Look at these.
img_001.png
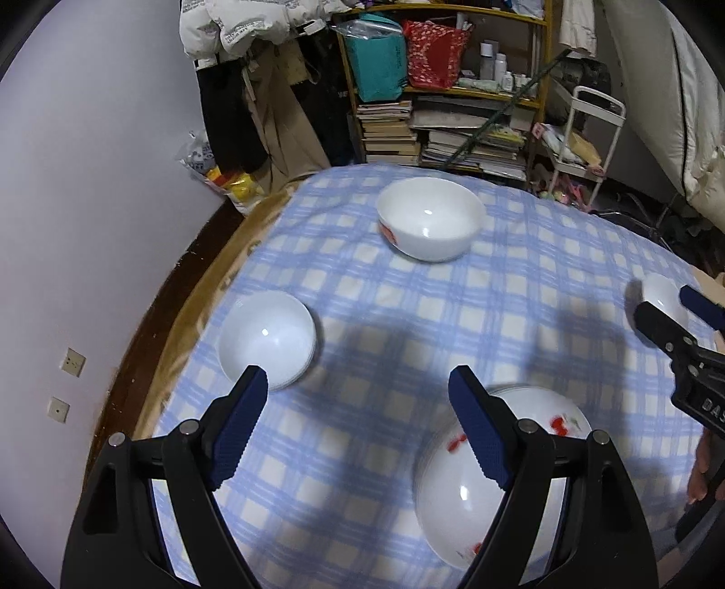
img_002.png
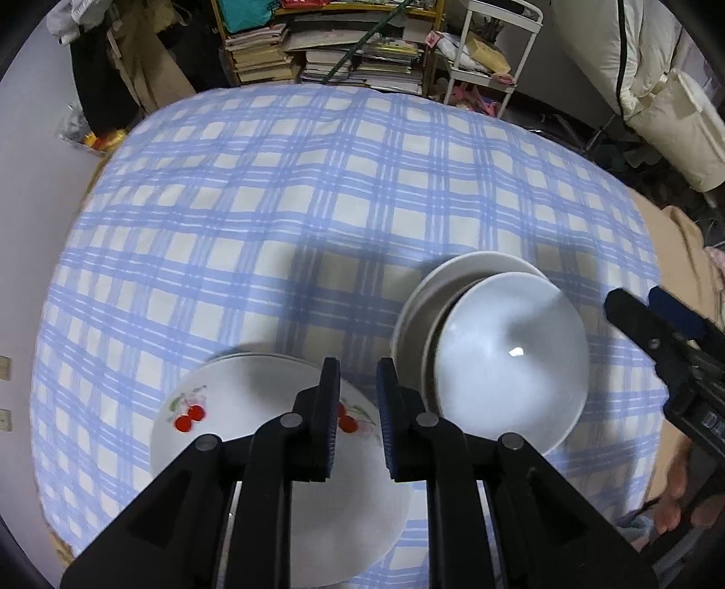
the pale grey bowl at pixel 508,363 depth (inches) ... 6.2
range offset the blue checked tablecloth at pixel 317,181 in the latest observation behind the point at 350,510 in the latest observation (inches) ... 3.1
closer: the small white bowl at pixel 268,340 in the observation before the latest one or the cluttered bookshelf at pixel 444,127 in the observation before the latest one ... small white bowl
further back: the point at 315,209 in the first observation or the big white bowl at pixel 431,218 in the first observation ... point at 315,209 in the first observation
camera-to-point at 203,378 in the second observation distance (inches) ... 6.3
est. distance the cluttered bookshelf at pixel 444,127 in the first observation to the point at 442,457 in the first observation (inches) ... 39.9
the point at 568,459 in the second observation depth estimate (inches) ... 6.7
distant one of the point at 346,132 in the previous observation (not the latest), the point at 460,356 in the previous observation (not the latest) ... point at 346,132 in the previous observation (not the latest)
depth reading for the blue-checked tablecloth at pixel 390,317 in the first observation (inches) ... 12.3
